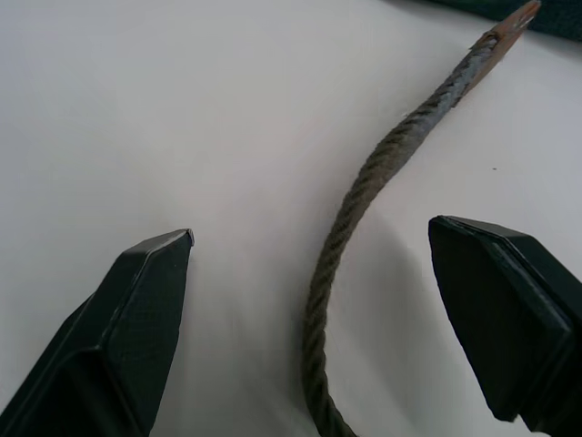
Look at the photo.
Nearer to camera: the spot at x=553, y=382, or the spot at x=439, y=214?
spot at x=553, y=382
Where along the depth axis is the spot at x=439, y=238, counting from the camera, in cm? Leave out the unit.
9
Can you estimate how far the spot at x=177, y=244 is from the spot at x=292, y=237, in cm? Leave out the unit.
3
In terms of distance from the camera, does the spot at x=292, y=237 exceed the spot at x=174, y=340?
Yes
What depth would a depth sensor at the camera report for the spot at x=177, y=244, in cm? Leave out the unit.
9
